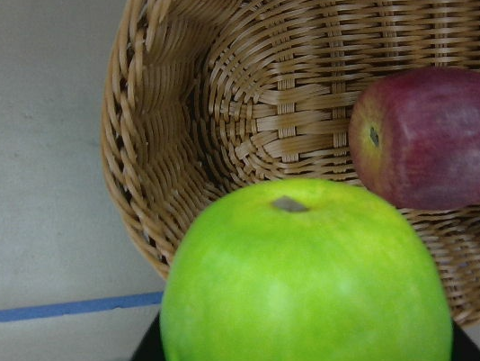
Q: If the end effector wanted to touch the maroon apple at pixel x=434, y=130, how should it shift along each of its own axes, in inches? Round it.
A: 3in right, 3in up, 2in forward
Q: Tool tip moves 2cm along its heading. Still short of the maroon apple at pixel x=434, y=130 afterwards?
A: yes
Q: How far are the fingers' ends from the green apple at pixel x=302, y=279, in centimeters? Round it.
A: approximately 4cm
